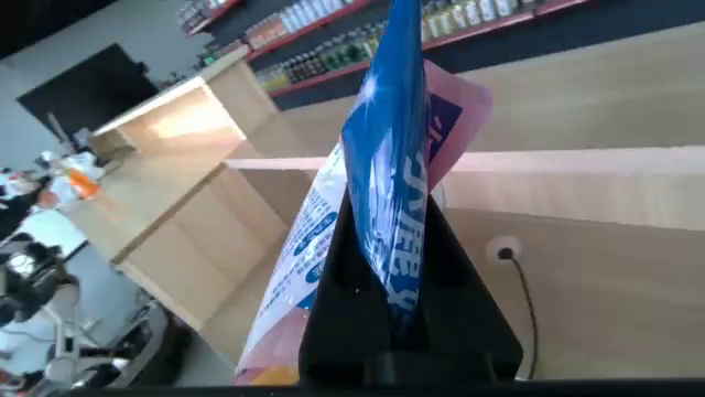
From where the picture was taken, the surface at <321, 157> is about 0.60 metres away.
